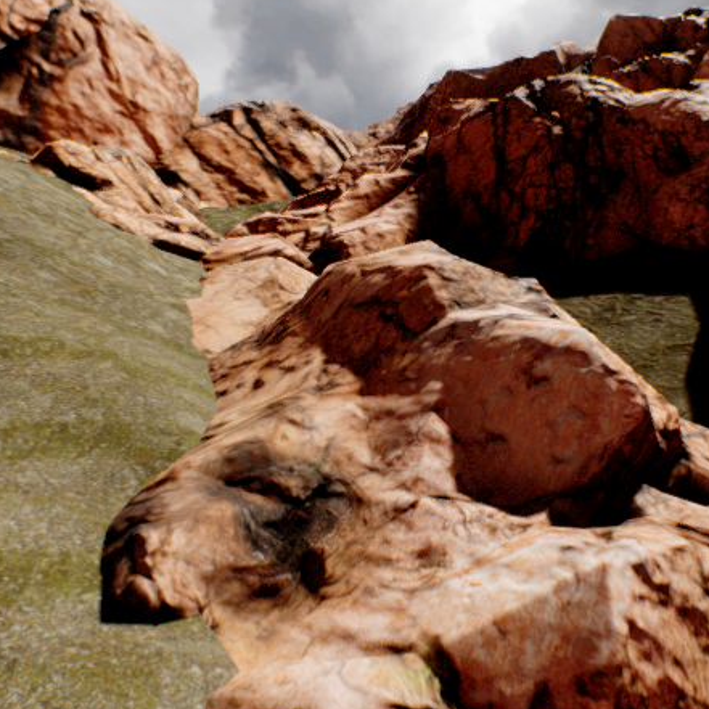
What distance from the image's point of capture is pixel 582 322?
838 inches

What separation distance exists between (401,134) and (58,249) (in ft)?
174

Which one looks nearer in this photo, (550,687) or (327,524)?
(550,687)

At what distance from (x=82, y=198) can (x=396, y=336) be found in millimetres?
22335

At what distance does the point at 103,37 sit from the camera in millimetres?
41933

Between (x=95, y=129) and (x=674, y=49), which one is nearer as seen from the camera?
(x=95, y=129)

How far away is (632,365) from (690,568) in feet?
41.6

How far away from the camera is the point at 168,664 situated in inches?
285

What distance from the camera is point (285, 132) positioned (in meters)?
53.3

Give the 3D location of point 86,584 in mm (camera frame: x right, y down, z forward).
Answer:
(-3688, 3166, 7873)

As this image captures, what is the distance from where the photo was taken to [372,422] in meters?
11.0

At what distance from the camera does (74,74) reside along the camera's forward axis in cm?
4064

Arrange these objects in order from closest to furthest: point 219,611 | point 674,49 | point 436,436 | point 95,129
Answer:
point 219,611
point 436,436
point 95,129
point 674,49

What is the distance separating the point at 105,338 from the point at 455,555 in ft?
34.6

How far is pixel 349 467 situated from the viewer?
10203 mm

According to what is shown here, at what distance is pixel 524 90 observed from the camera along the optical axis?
31135 millimetres

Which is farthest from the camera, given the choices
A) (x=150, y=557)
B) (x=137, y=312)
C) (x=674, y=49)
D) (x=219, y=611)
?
(x=674, y=49)

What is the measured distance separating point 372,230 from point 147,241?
36.2 ft

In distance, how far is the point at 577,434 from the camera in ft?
29.0

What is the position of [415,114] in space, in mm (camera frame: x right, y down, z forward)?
(7909, -30566, 62814)

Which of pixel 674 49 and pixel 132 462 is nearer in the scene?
pixel 132 462

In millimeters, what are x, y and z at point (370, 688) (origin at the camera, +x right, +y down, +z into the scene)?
(232, 3920, 6405)

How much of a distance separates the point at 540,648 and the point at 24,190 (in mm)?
22798
